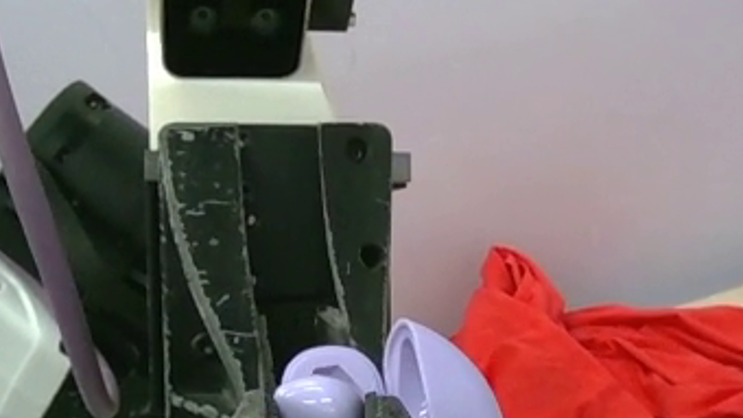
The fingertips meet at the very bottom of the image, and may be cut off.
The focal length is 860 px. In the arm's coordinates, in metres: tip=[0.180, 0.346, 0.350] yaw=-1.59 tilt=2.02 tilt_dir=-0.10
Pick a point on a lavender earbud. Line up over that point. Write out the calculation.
Lavender earbud: pixel (320, 408)
Going straight down, the gripper lands at: (334, 412)
Offset right in the image ≈ -0.002 m
Offset up in the image ≈ -0.008 m
Image right, in the arm's axes = (cos(yaw), sin(yaw)) = (cos(-1.59), sin(-1.59)) = (-0.019, -1.000)
Image up, in the arm's axes = (-sin(yaw), cos(yaw)) = (1.000, -0.019)
Move = offset right × image right + offset up × image up = -0.002 × (-0.019, -1.000) + (-0.008) × (1.000, -0.019) = (-0.008, 0.002) m
Target = tip + move = (0.180, 0.346) + (-0.008, 0.002) = (0.172, 0.348) m
Distance to move = √((-0.008)² + 0.002²) = 0.008 m
Lined up already (within 0.02 m)? 0.008 < 0.02, so yes
